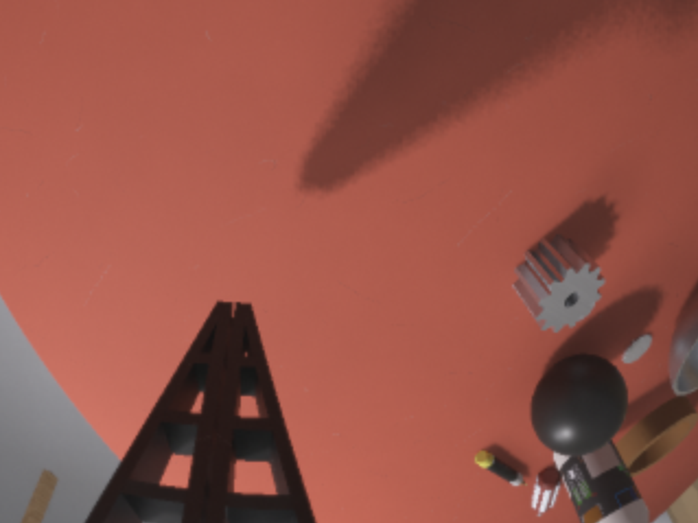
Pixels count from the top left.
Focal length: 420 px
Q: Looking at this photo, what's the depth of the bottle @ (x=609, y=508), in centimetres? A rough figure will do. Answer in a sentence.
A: From the lens, the bottle @ (x=609, y=508) is about 22 cm away.
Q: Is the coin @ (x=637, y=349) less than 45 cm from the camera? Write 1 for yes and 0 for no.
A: 1
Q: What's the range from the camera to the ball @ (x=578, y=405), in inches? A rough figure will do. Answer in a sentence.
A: Along the camera's viewing axis, the ball @ (x=578, y=405) is 7 in out.
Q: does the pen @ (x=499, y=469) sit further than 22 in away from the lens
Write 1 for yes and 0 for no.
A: 0
